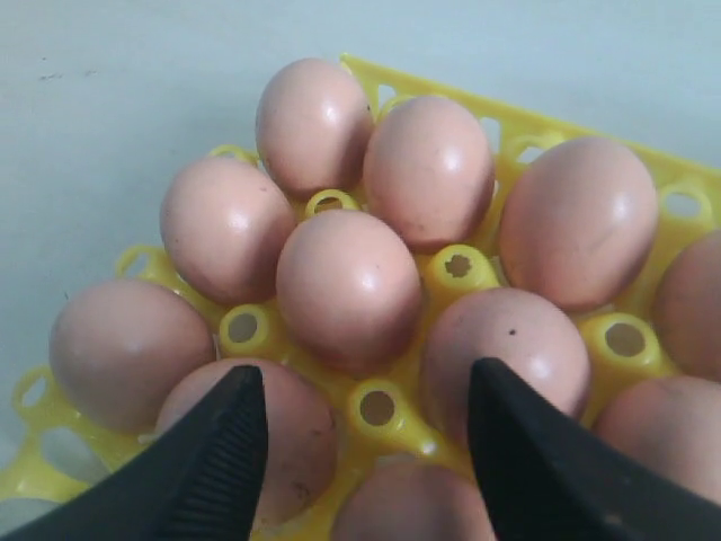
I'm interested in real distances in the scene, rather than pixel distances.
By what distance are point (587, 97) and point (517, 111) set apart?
2.67 inches

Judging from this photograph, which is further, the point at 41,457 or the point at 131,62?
the point at 131,62

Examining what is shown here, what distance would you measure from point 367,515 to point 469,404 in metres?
0.033

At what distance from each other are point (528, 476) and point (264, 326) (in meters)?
0.095

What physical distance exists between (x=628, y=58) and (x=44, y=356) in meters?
0.288

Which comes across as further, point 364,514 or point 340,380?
point 340,380

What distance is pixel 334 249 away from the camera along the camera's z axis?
14.4 cm

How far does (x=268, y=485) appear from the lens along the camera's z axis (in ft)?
0.422

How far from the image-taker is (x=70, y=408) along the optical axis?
167 mm

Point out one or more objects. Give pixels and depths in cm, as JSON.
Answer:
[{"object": "tray", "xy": [456, 267], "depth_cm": 16.4}]

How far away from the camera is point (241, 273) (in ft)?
0.539

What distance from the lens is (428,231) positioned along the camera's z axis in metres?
0.164

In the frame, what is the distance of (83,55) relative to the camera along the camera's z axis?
322mm

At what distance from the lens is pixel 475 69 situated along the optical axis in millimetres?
269

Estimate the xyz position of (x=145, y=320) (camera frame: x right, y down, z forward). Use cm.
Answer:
(-5.7, 2.0, 15.1)

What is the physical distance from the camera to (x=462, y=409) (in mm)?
130

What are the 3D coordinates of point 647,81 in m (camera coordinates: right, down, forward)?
(0.128, -0.074, 0.250)
